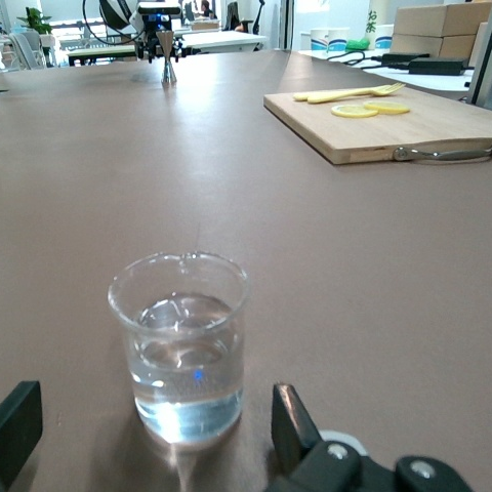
Up or down in my own frame, to aim at the wooden cutting board located at 390,128?
Answer: up
What forward advance puts the fingertips level with the wooden cutting board located at 390,128?
Answer: 11.8 in
side-to-side offset of the wooden cutting board located at 390,128 from fingertips
Answer: 9.5 in right
